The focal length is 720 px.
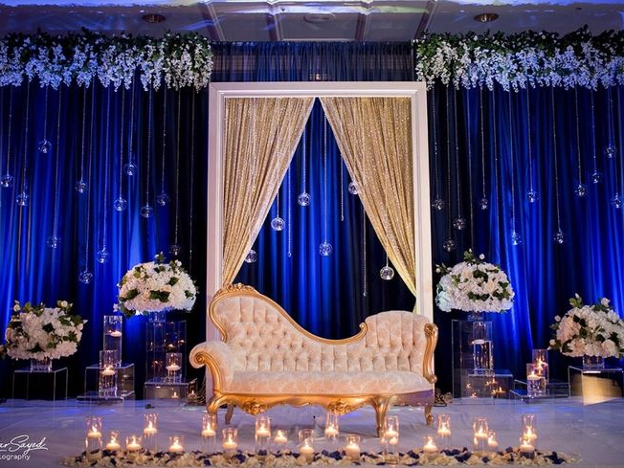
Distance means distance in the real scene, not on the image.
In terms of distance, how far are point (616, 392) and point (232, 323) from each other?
3.66 metres

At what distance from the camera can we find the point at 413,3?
6.82m

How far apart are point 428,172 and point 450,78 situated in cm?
113

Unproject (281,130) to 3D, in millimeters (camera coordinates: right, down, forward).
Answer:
(-307, -1054, 7324)

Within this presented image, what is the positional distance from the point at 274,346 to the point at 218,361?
0.66 m

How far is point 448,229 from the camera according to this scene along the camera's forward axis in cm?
745

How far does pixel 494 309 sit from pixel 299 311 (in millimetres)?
1944

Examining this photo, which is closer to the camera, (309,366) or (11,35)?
(309,366)

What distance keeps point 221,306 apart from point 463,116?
338 centimetres

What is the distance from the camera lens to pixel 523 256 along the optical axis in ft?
24.4

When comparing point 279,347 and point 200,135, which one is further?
point 200,135

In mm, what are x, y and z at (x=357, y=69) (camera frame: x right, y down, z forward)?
(483, -1747, 7613)

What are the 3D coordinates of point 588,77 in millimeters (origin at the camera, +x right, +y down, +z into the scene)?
(2874, -1634, 7440)

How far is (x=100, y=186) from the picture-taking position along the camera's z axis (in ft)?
24.4

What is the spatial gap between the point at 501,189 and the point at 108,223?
13.4 feet

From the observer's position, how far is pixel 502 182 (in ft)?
24.5

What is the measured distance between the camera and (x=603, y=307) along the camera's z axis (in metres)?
6.87

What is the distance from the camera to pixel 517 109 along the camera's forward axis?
7.59 metres

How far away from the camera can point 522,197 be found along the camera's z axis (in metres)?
7.49

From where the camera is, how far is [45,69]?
7.36 metres

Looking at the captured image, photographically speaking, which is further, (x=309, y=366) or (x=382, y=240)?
(x=382, y=240)
